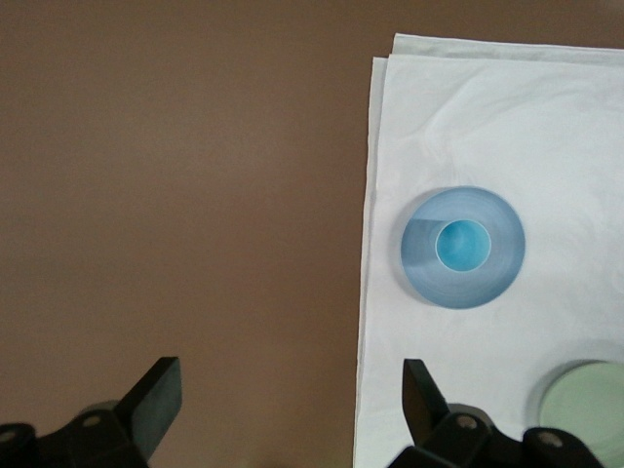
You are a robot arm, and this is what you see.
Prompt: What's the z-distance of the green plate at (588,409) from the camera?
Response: ~640 millimetres

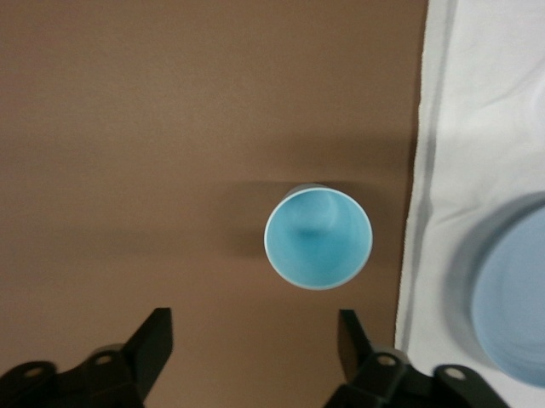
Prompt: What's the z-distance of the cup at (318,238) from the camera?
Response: ~317 millimetres

